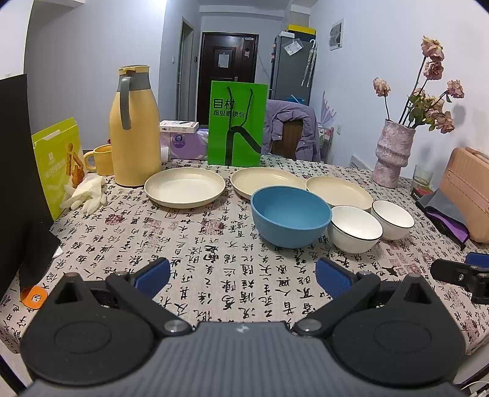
Input: If you stood in front of the camera facing into its lens, which hand would be on the side of the yellow mug: right or left?
Output: right
Input: Suppose a robot drags the yellow thermos jug a little to the right. Relative to the image, is that away from the centre or toward the centre?
Output: toward the centre
Input: Would the horizontal pixel coordinate of the centre be smaller than that of the yellow mug?
Output: no
Input: To get rid of the yellow thermos jug with a single half-width crop, which side should I cut away, left or right?
Output: left
